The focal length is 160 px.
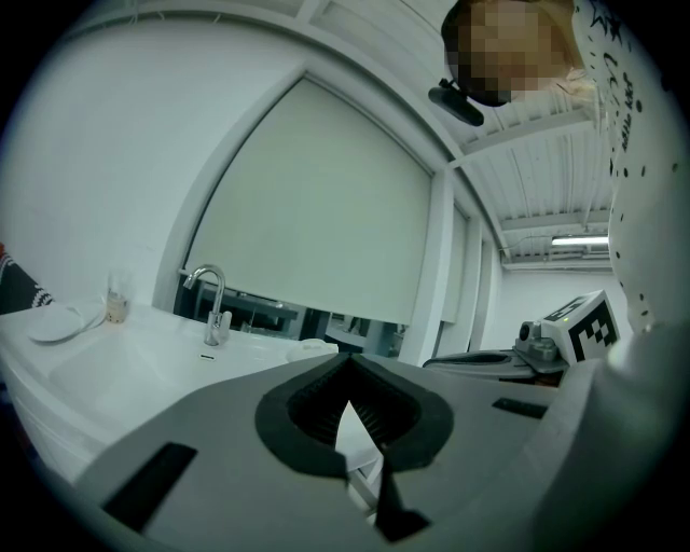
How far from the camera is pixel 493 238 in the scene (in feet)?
6.92

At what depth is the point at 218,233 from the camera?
0.59 m

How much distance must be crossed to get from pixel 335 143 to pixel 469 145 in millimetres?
1429

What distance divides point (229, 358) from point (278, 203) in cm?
68.8

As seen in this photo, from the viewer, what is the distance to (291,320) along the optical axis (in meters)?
1.27

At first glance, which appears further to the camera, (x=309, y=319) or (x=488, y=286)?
(x=488, y=286)

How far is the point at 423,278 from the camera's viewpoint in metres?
1.28

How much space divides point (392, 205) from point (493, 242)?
230.6cm

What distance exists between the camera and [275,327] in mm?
1214

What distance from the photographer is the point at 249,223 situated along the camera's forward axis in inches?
26.05

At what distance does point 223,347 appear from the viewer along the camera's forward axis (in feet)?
1.40

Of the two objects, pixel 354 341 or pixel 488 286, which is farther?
pixel 488 286

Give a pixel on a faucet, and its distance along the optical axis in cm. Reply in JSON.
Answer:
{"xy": [212, 328], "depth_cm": 39.4}

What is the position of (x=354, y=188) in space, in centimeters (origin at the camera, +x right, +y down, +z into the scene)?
(5.1, -54.1, 94.6)

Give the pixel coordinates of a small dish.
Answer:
[50,322]

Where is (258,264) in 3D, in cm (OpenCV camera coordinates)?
(-40.2, -4.5, 69.1)

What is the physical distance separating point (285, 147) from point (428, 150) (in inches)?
51.18

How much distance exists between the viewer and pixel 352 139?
93.1 cm

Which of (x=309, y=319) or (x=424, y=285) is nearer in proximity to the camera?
(x=309, y=319)
